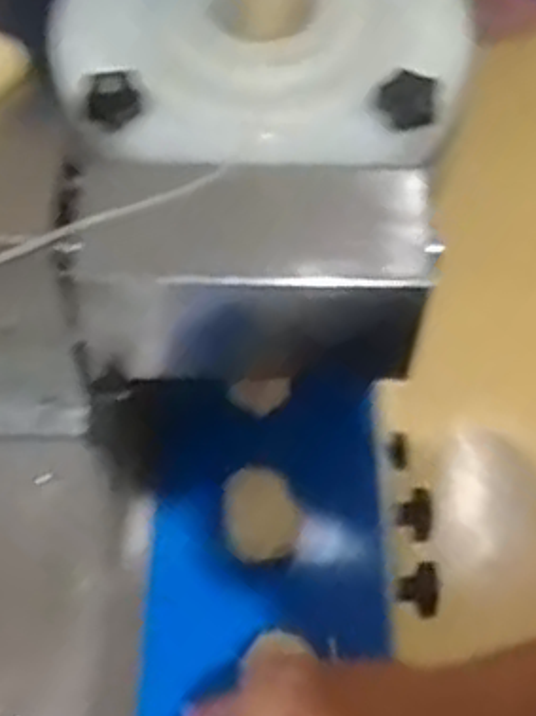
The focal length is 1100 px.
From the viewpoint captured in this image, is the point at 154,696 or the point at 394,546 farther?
the point at 394,546

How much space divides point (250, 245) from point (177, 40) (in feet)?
0.497

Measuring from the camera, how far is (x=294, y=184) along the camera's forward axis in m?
0.633

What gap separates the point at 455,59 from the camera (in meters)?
0.678

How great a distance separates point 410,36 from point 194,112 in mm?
151

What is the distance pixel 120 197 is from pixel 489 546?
3.799 ft

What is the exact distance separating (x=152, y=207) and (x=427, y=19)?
23.1 cm

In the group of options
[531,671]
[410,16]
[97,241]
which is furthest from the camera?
[410,16]

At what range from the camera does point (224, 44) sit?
27.00 inches

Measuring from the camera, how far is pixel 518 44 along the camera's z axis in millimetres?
2156

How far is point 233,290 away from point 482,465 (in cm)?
108.9

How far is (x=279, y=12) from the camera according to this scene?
691mm

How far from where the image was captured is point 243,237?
632 millimetres

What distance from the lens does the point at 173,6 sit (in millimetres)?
699

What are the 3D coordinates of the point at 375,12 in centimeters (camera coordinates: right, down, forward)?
(7.0, -22.4, 71.0)

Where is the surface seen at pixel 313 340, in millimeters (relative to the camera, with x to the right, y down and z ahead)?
(27, -11, 649)

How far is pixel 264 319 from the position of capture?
0.642 m

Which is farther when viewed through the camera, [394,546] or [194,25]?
[394,546]

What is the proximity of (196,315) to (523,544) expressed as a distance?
114.8cm

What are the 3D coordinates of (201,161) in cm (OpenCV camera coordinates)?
(-4.1, -12.0, 67.0)

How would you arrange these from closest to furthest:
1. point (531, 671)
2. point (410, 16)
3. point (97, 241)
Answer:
point (531, 671), point (97, 241), point (410, 16)

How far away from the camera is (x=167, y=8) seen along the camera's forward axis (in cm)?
69.9
